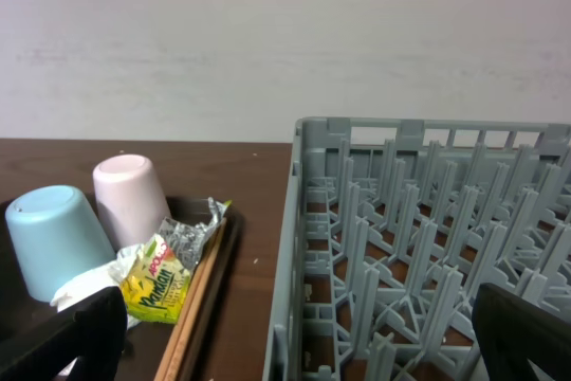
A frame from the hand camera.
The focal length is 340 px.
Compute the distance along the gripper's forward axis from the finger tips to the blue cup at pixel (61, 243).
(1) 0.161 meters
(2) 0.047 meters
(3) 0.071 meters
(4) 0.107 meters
(1)
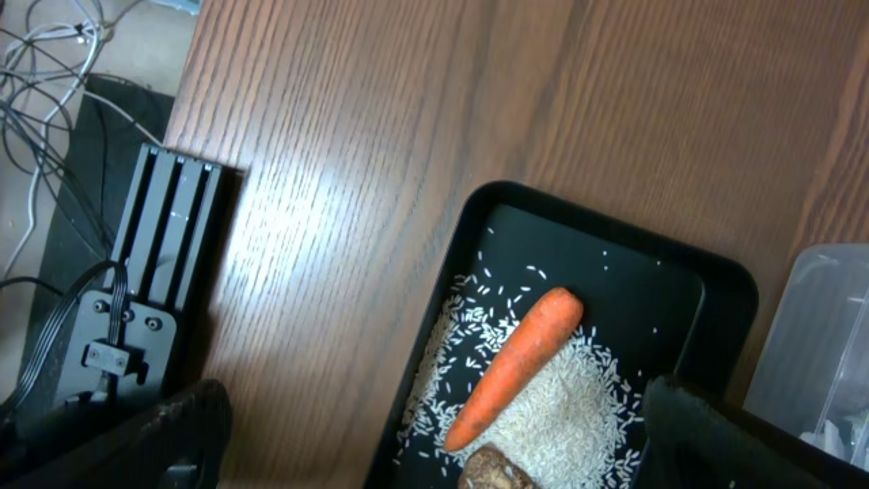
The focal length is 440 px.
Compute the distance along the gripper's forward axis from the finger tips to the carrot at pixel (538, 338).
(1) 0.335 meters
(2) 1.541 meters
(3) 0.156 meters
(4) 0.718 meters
(3)
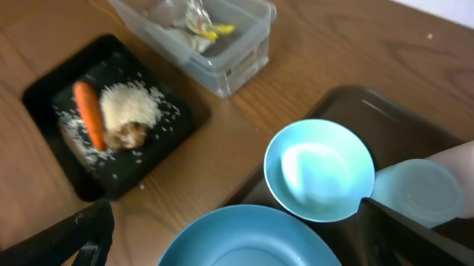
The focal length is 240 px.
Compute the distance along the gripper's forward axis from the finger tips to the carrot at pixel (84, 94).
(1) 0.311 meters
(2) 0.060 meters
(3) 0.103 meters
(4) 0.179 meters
(1)
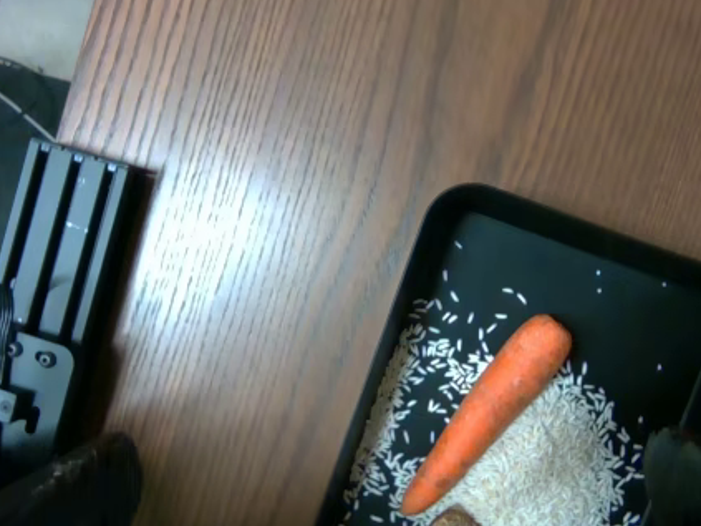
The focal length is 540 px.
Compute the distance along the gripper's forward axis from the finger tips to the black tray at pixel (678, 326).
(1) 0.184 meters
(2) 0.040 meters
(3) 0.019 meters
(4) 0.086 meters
(1)
